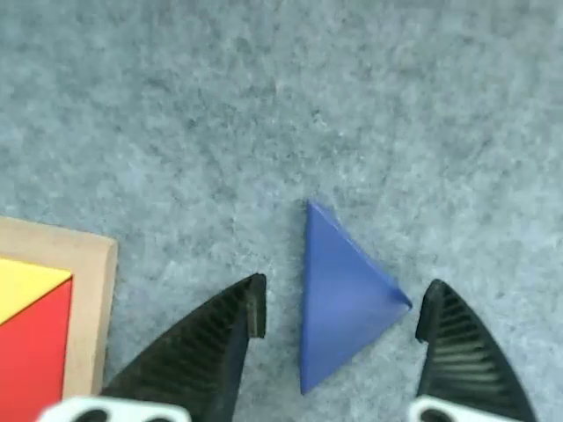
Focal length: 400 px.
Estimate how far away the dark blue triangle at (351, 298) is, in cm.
12.8
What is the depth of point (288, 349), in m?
0.140
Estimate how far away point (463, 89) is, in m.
0.123
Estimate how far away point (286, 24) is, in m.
0.119
